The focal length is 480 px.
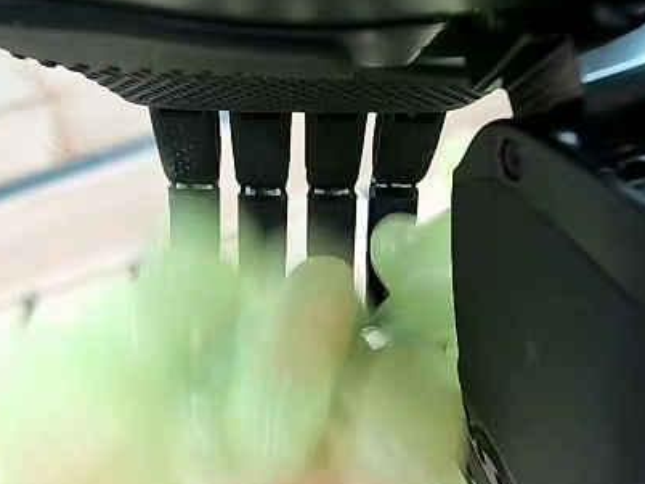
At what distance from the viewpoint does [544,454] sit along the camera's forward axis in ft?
0.250

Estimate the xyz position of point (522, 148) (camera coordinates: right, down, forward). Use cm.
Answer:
(2.5, -1.2, 6.4)

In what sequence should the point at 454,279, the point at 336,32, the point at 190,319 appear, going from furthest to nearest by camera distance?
1. the point at 190,319
2. the point at 454,279
3. the point at 336,32

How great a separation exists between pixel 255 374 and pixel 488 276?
5.6 centimetres

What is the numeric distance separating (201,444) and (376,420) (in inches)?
1.58

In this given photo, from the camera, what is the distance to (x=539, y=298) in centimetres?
6.8

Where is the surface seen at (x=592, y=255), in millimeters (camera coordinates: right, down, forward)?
(30, 2, 58)

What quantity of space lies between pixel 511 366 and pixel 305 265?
0.195 feet

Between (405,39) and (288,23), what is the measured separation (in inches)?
0.56

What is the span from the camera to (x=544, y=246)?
6.5cm

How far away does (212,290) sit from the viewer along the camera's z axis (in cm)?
12.2

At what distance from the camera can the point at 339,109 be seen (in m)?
0.088

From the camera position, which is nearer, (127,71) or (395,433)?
(127,71)

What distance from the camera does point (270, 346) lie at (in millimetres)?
111

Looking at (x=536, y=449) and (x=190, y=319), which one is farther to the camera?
(x=190, y=319)

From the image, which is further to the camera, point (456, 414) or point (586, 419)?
point (456, 414)

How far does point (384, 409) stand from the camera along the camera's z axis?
103 mm

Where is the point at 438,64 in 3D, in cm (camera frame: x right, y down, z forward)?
(1.6, -2.5, 7.0)

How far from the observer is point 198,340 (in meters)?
0.115

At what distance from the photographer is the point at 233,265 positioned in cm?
13.1

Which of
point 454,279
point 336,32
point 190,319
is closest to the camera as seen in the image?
point 336,32

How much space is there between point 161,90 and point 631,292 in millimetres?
71

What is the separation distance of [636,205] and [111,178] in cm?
28.6
